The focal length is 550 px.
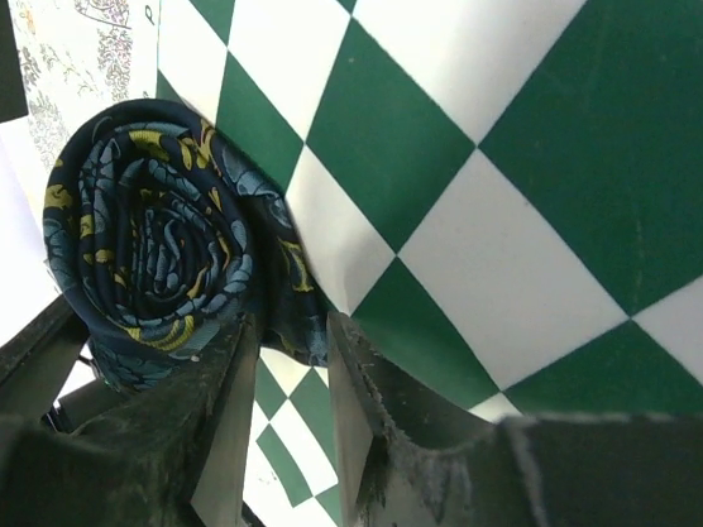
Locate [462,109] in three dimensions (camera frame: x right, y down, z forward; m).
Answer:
(0.019, -0.027, 0.098)

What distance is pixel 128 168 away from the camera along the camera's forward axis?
6.69 inches

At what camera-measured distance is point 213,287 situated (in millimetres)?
161

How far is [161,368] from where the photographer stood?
150 mm

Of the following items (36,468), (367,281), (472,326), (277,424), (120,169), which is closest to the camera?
(36,468)

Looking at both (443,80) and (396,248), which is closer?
(443,80)

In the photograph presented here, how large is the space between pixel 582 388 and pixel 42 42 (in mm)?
322

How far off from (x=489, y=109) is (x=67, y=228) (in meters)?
0.120

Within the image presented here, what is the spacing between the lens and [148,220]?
17.2cm

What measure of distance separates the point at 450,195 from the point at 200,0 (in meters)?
0.095

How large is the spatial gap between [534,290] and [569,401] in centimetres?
2.3

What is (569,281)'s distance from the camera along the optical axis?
0.097m

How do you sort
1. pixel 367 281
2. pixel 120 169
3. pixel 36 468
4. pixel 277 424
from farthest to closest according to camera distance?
pixel 277 424, pixel 120 169, pixel 367 281, pixel 36 468

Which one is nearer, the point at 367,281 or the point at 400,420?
the point at 400,420

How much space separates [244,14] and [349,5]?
40 millimetres

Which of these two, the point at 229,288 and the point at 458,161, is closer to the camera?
the point at 458,161

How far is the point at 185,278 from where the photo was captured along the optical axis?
0.168 m

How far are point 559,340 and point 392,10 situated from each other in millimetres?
67

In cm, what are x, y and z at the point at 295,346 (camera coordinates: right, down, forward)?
(-1.8, 2.6, 17.4)

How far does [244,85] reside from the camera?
14.8 centimetres

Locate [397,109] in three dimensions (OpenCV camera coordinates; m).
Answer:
(0.009, -0.031, 0.109)

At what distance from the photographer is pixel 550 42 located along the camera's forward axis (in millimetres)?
82

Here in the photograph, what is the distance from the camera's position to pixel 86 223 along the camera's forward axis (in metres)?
0.155
